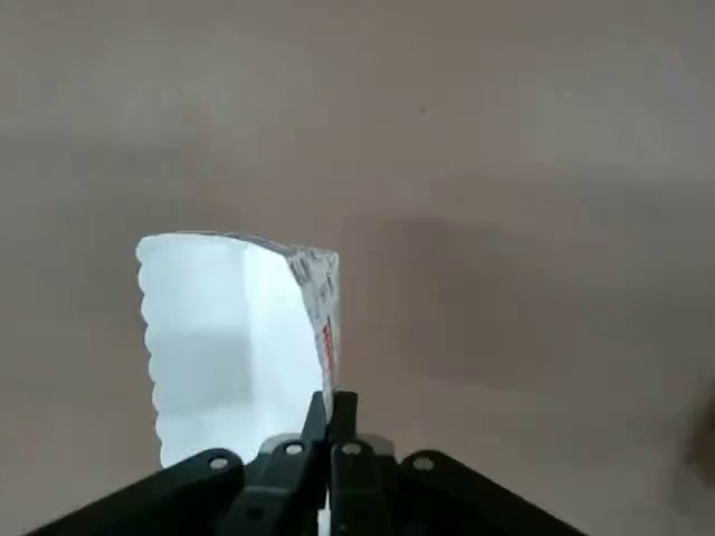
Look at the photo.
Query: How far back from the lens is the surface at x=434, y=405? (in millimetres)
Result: Estimated at 379 millimetres.
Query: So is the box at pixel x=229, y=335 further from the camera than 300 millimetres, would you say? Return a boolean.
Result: false
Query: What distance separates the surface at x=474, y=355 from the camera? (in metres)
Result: The camera is 0.364 metres from the surface at x=474, y=355.
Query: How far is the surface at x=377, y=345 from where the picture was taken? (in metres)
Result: The surface at x=377, y=345 sits about 0.369 metres away.
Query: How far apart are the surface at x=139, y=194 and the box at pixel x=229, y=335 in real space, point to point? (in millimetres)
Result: My estimate is 236 millimetres.
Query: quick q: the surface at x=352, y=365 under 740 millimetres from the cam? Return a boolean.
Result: true
